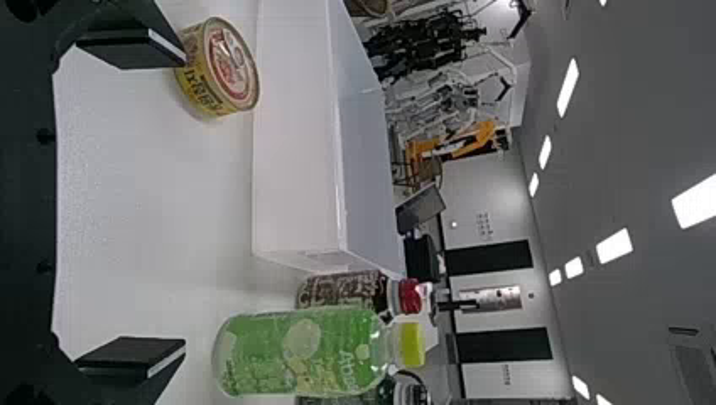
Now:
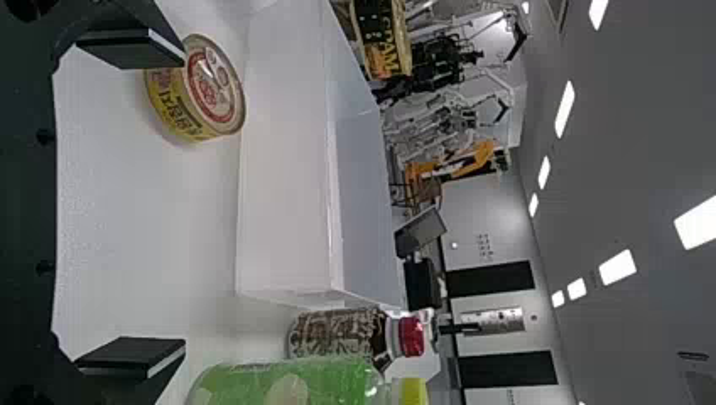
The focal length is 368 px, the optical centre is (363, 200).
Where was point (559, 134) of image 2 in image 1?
[561, 113]
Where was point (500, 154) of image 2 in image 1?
[502, 133]
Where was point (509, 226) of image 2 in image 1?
[509, 206]
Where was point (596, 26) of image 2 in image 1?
[603, 3]
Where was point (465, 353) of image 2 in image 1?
[463, 329]
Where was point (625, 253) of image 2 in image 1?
[622, 233]
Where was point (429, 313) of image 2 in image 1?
[428, 287]
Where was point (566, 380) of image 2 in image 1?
[561, 355]
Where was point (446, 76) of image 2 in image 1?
[448, 54]
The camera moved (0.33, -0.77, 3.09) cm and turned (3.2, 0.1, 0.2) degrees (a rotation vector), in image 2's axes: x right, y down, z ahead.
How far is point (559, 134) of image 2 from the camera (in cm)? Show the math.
Match in image 1: (561, 113)
Lens distortion: small
Corrected for the turn = (561, 113) rotated by (-3.2, -0.1, -0.2) degrees = (558, 134)
Parallax in x = 558 − 559 = -1 px, too small to triangulate
Depth by eye ≈ 568.8 cm
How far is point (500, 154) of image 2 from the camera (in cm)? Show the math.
Match in image 1: (502, 133)
Lens distortion: small
Corrected for the turn = (502, 133) rotated by (-3.2, -0.1, -0.2) degrees = (500, 154)
Parallax in x = 500 − 500 = 0 px, too small to triangulate
Depth by eye ≈ 659.0 cm
